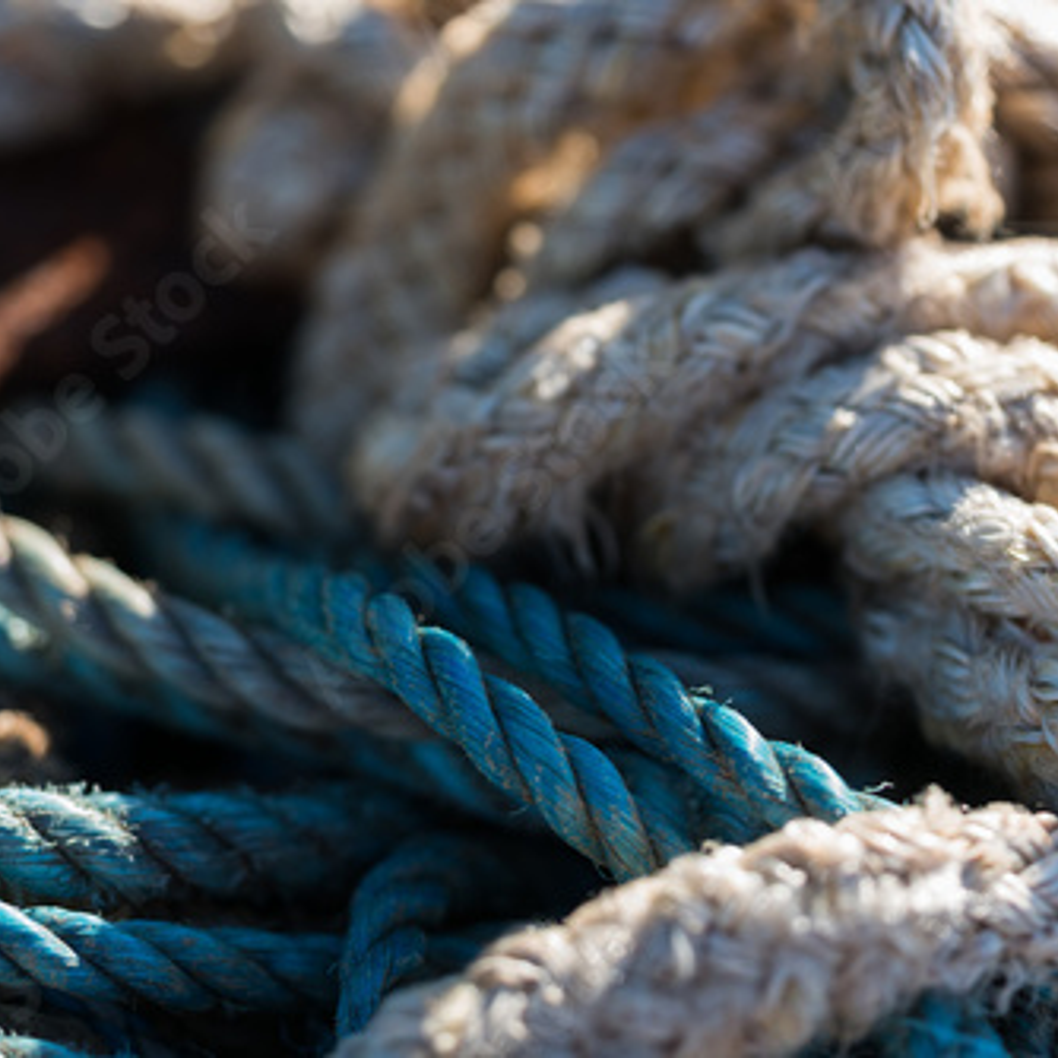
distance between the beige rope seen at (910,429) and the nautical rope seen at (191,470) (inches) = 6.7
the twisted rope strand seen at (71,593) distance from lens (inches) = 18.5
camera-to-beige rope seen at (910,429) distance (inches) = 17.2
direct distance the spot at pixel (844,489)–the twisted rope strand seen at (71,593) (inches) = 6.1
